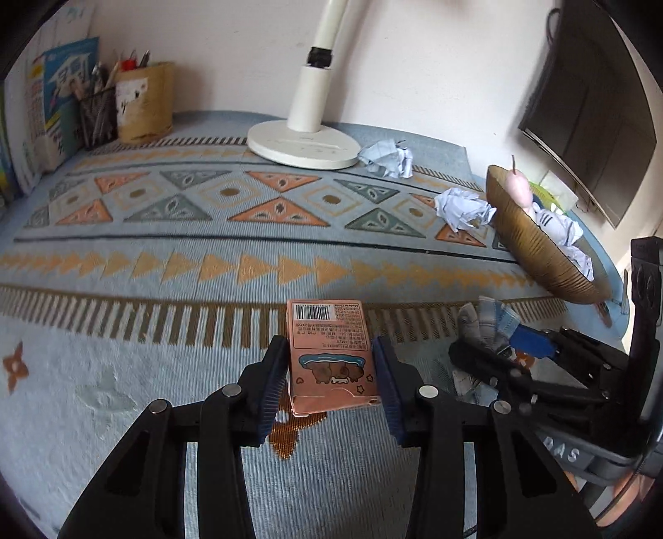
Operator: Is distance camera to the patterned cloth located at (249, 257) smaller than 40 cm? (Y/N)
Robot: Y.
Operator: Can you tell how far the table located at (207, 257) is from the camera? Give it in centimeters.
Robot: 16.0 cm.
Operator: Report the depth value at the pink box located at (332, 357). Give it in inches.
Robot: 4.1 in.
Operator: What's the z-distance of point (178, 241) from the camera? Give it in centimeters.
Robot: 16.3 cm.
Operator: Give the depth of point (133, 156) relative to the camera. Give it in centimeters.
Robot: 22.8 cm.
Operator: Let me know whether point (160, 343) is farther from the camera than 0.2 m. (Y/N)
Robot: N.
